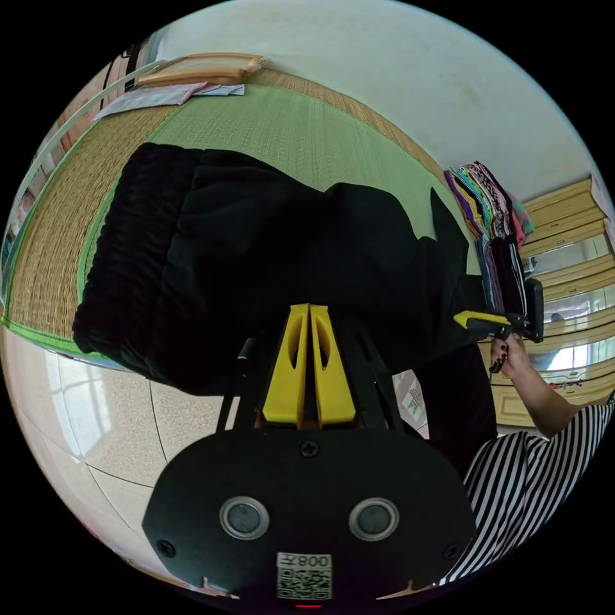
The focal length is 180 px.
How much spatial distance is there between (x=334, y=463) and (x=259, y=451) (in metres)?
0.023

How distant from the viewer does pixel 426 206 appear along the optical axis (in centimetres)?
53.0

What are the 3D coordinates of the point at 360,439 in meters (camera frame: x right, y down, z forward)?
(0.017, 0.041, 0.049)

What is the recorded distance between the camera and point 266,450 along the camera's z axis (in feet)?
0.150

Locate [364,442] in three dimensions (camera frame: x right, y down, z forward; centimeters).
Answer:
(1.8, 4.2, 4.8)

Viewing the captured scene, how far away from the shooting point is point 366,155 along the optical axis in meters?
0.410

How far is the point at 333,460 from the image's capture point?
0.142ft

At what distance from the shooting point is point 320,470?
0.041m

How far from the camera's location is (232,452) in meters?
0.044

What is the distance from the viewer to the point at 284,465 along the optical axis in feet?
0.138

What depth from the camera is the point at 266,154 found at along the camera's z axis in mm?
256

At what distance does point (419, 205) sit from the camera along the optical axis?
49.6 cm

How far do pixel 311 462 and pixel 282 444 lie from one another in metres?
0.011

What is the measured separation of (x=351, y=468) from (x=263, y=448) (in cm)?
2.8

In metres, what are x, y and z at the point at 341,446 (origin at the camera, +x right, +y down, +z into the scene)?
(0.010, 0.042, 0.047)
